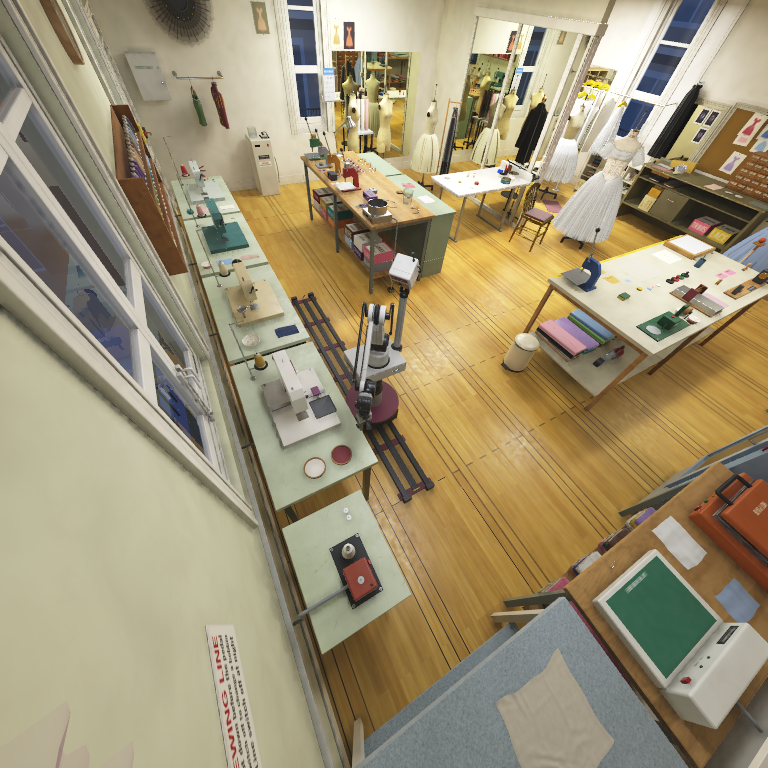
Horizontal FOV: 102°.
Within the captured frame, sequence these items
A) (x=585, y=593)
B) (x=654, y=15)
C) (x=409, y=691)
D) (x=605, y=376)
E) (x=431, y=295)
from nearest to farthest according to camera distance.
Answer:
1. (x=585, y=593)
2. (x=409, y=691)
3. (x=605, y=376)
4. (x=431, y=295)
5. (x=654, y=15)

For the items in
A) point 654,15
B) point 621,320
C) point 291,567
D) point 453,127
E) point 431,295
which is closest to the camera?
point 291,567

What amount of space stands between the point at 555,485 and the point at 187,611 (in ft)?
9.085

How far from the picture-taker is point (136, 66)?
409.2 centimetres

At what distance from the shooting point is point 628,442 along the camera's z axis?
296.1cm

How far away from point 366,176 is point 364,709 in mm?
5296

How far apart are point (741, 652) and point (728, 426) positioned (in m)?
2.962

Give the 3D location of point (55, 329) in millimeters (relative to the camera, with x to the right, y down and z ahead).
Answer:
(-564, -94, 532)

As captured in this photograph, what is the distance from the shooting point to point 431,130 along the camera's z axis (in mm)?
5436

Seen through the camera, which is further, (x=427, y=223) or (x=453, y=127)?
(x=453, y=127)

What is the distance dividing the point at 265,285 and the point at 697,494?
334.0cm

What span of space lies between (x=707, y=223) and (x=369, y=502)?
6.969 metres

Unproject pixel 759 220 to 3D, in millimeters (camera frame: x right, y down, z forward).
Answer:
(5603, -2440, 4619)

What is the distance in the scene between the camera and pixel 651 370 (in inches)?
137.26

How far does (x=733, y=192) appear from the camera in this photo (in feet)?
15.678

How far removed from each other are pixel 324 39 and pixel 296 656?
7.499 meters

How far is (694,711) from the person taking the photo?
110.7 centimetres

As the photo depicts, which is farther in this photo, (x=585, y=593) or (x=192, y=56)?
(x=192, y=56)

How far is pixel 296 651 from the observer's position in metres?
1.431

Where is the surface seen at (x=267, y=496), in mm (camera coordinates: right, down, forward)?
(-919, 888, 2443)

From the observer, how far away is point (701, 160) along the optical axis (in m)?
5.189

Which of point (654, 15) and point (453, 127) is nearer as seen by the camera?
point (453, 127)

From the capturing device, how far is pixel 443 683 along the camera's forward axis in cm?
166.8
